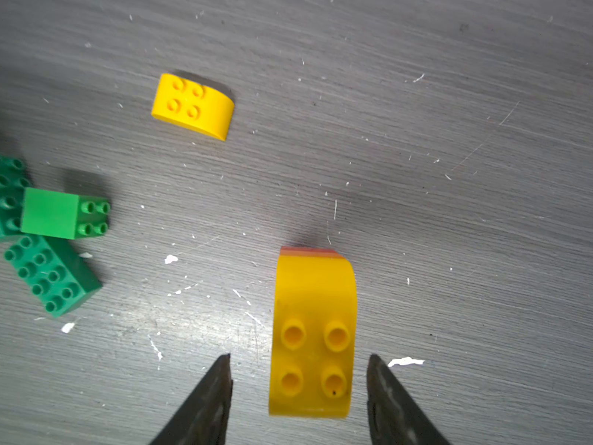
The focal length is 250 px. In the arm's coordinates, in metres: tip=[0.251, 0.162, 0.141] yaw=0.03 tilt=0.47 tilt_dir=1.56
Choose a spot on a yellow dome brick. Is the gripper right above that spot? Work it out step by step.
Yellow dome brick: at (312, 335)
Spot straight below the gripper: (305, 366)
Gap right in the image ≈ 0.002 m
Gap up in the image ≈ 0.013 m
Image right, in the arm's axes = (cos(yaw), sin(yaw)) = (cos(0.03), sin(0.03)) = (1.000, 0.030)
Image up, in the arm's axes = (-sin(yaw), cos(yaw)) = (-0.030, 1.000)
Move = gap right × image right + gap up × image up = 0.002 × (1.000, 0.030) + 0.013 × (-0.030, 1.000) = (0.002, 0.013) m
Target = tip + move = (0.251, 0.162) + (0.002, 0.013) = (0.253, 0.175) m
Length of the move = √(0.002² + 0.013²) = 0.013 m
Lined up (within 0.02 m)? 0.013 < 0.02, so yes
